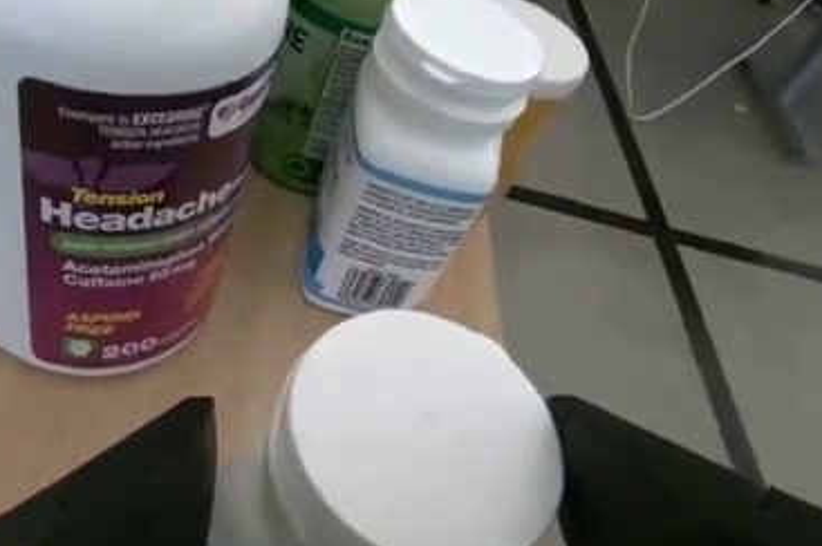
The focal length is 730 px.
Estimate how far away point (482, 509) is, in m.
0.088
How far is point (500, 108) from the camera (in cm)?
16.6
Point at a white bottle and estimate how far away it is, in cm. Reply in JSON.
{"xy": [451, 70], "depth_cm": 15.9}
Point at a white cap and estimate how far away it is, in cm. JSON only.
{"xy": [565, 52], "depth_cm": 22.2}
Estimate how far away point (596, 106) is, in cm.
238.9
